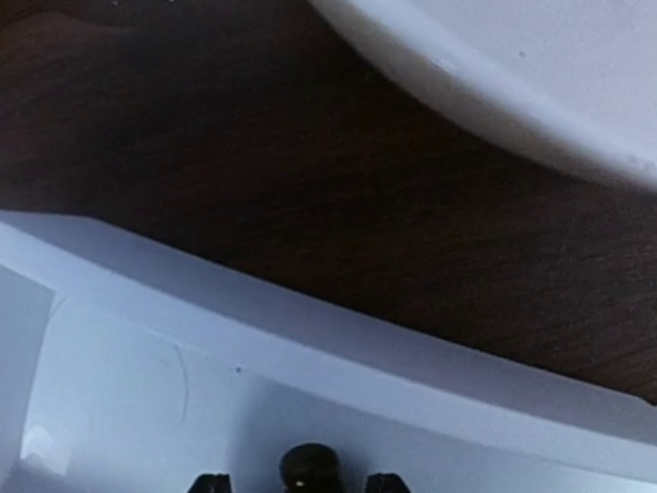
The surface at column 363, row 67 has a depth from the camera of 100mm.
For the surface at column 222, row 298 versus the surface at column 175, row 113, closer to the camera is the surface at column 222, row 298.
From the viewpoint of this photo, the surface at column 284, row 461 is 93mm away.
The z-distance from the camera to the surface at column 611, row 335 is 101mm.
From where the picture was taken, the surface at column 642, row 271 is about 101mm away.
Relative to the camera, the surface at column 357, row 338 sits at a depth of 80mm.
